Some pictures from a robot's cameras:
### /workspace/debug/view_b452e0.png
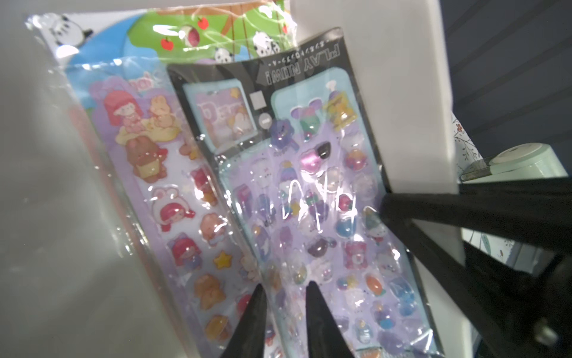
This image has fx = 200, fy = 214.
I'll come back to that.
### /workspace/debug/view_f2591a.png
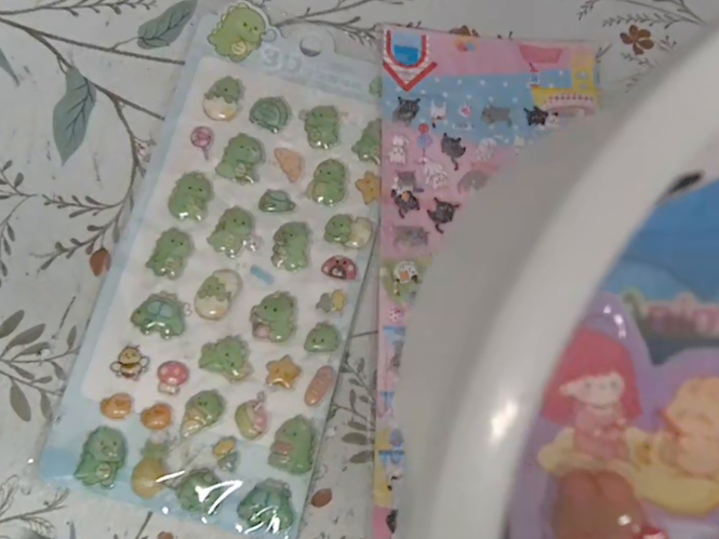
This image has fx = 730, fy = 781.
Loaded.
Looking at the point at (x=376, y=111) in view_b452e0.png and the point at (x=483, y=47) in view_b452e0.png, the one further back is the point at (x=483, y=47) in view_b452e0.png.
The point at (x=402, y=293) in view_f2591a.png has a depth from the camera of 29 cm.
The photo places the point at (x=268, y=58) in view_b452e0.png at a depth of 9 cm.
